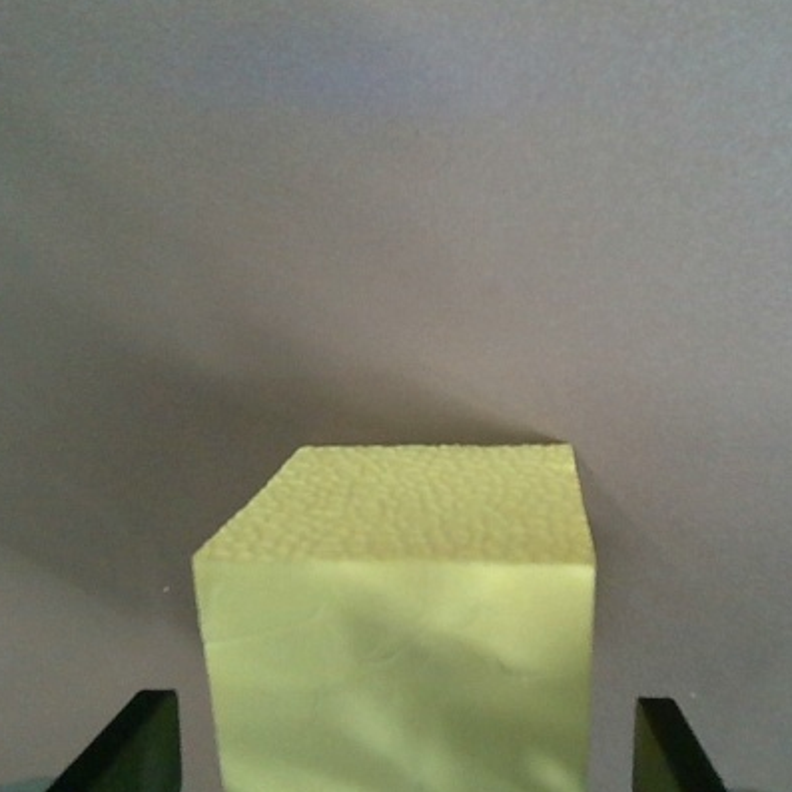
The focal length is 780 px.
In this image, the depth of the yellow block is roughly 11.5 centimetres.
The gripper, to aim squarely at the yellow block, must move in the image up.
